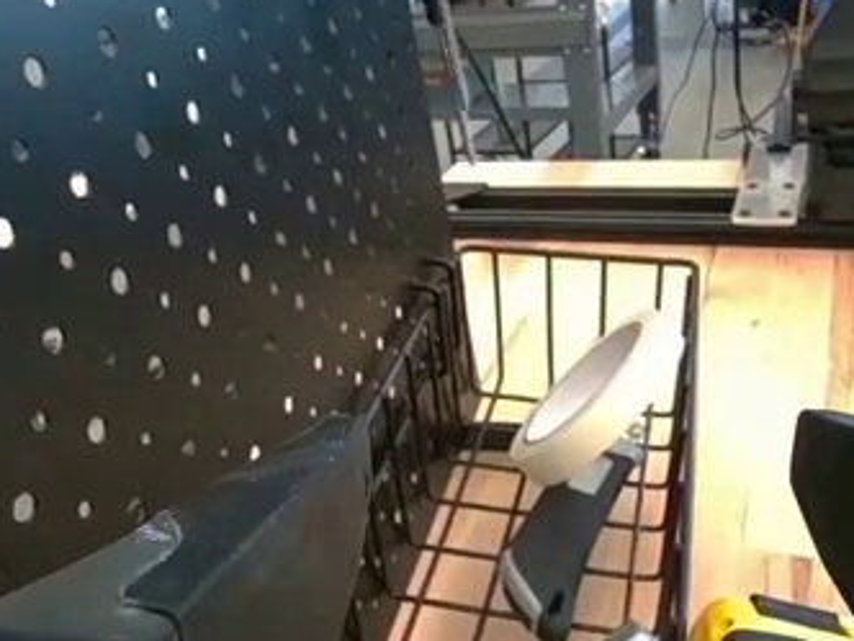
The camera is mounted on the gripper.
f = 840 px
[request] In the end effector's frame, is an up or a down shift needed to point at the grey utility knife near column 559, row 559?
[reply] Down
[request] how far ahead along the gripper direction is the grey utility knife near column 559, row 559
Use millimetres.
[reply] Around 199 mm
